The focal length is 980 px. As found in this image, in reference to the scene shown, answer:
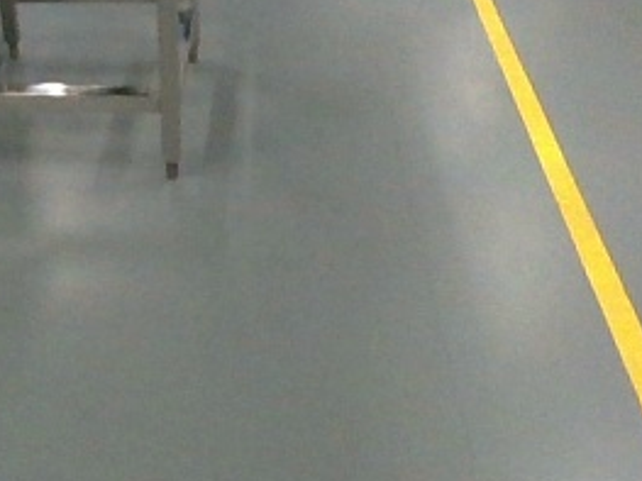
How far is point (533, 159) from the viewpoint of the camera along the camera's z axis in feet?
7.01

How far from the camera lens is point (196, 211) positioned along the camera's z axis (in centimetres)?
190.2

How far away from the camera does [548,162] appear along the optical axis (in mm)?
2128

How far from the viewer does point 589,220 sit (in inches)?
77.08

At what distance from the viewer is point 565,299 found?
1.75 m

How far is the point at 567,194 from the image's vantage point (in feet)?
6.65
